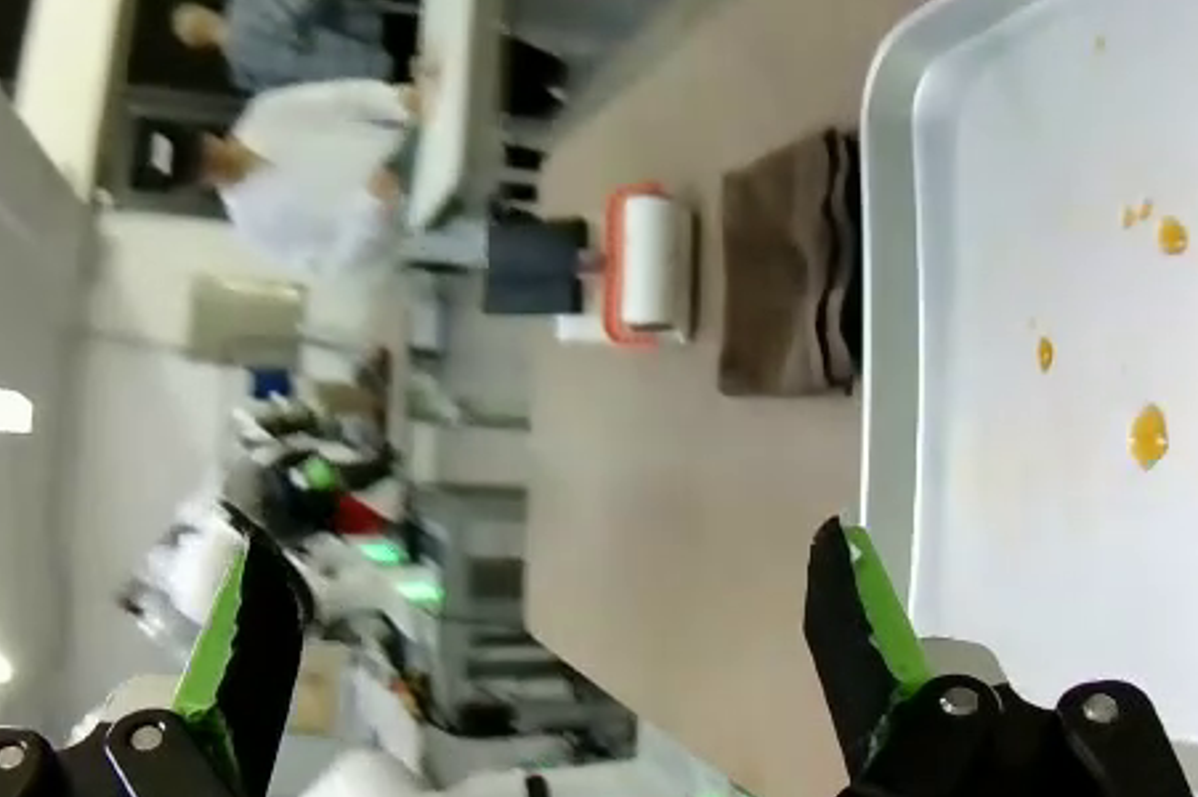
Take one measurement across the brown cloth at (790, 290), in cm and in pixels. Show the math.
True size ~ 16.2 cm
Endpoints: (790, 144), (790, 394)
Apparent size = 394 - 144 = 250 px
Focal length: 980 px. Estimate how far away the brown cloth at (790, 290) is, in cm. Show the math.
Depth = focal length * true size / apparent size = 980 * 16.2 / 250 = 63.5 cm
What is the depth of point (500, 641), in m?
2.420
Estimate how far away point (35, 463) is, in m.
4.688
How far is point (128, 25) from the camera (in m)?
5.077
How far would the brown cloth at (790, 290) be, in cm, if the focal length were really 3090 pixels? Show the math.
Depth = focal length * true size / apparent size = 3090 * 16.2 / 250 = 200.2 cm
